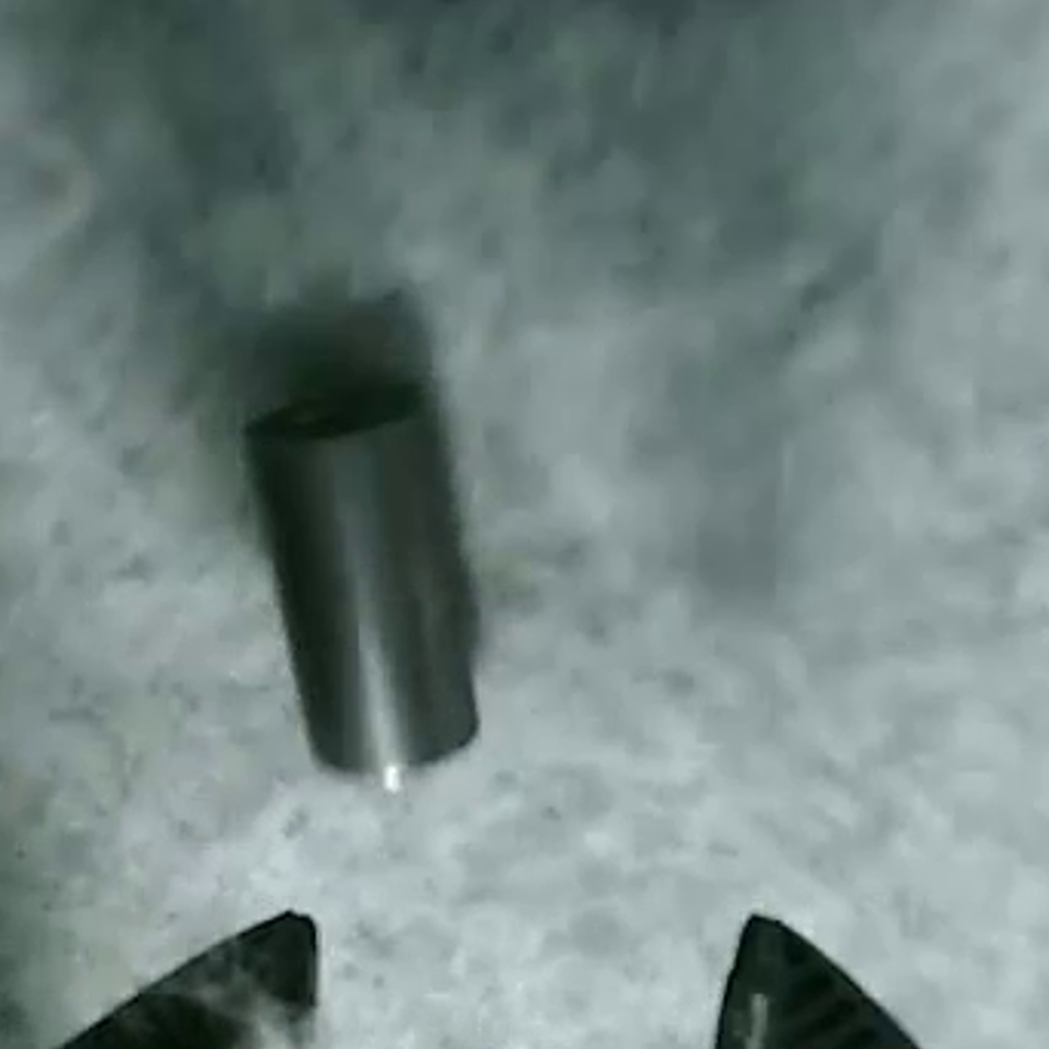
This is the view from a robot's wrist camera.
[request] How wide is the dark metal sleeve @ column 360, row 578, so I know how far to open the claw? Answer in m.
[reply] About 0.019 meters across.
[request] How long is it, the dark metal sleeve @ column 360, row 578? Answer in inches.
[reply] Probably 1.5 inches.
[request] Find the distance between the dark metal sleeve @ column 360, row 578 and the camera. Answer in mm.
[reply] 134 millimeters, roughly.
